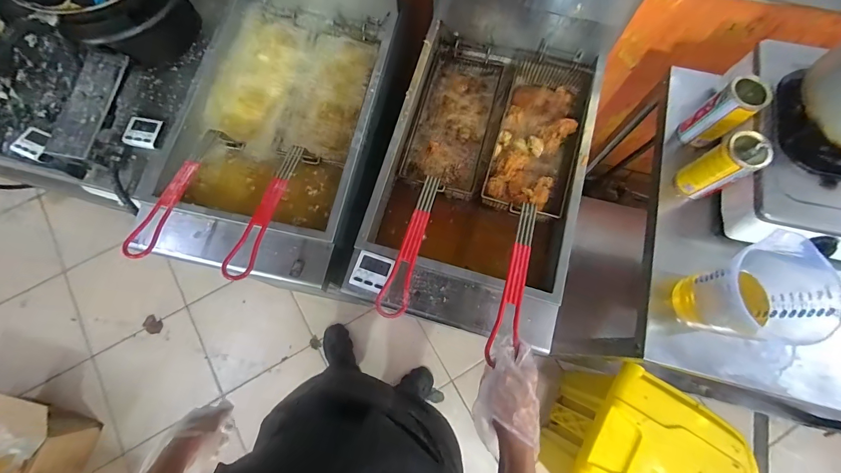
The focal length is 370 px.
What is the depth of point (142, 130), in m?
0.793
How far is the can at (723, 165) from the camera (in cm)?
68.9
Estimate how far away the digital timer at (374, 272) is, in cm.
67.2
